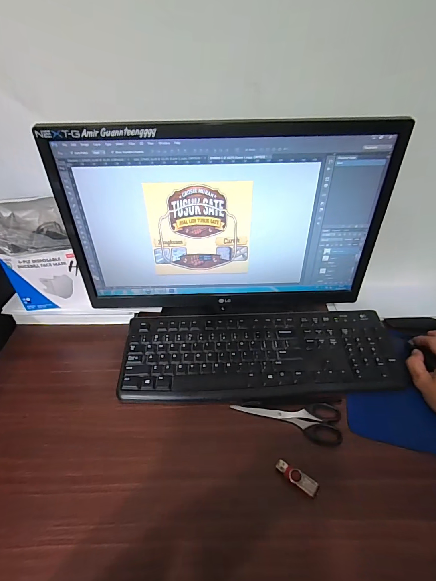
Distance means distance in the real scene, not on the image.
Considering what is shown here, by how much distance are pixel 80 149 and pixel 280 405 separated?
0.43 metres

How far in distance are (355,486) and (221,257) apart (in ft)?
1.12

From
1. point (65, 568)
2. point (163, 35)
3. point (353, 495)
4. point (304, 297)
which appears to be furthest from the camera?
point (304, 297)

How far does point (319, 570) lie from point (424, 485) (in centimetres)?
15.8

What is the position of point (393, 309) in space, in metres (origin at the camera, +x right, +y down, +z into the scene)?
(0.375, 0.040, 0.666)

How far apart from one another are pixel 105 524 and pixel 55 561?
5.5 centimetres

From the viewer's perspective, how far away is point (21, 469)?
408mm

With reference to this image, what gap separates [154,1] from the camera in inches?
15.69

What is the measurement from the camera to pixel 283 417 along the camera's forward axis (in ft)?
1.48

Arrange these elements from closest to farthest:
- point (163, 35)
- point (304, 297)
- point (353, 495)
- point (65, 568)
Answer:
point (65, 568) → point (353, 495) → point (163, 35) → point (304, 297)

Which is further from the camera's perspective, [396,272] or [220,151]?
[396,272]

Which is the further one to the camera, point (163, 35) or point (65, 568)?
point (163, 35)

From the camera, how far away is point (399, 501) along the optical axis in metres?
0.37

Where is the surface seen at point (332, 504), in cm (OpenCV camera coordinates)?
(13.6, 25.4, 37.0)

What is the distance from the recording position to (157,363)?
19.61 inches

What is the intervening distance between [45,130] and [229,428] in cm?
44.0

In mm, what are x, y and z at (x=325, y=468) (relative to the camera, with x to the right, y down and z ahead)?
(136, 225, 395)

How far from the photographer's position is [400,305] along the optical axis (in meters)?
0.66

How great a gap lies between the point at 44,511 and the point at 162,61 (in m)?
0.59

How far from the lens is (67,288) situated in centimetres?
53.4

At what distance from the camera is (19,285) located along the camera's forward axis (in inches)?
20.51

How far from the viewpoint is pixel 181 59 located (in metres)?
0.43

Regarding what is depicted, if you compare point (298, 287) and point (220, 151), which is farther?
point (298, 287)
